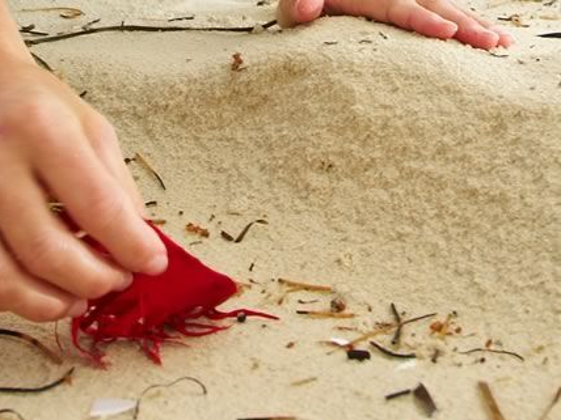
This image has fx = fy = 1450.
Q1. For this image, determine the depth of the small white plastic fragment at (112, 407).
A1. 58.2 cm

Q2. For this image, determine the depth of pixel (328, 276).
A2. 68.1 cm

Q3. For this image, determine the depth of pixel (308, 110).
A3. 78.8 cm

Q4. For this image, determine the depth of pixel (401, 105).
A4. 76.0 cm

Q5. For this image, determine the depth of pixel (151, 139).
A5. 82.8 cm

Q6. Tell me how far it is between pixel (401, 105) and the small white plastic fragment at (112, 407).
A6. 26.8 cm

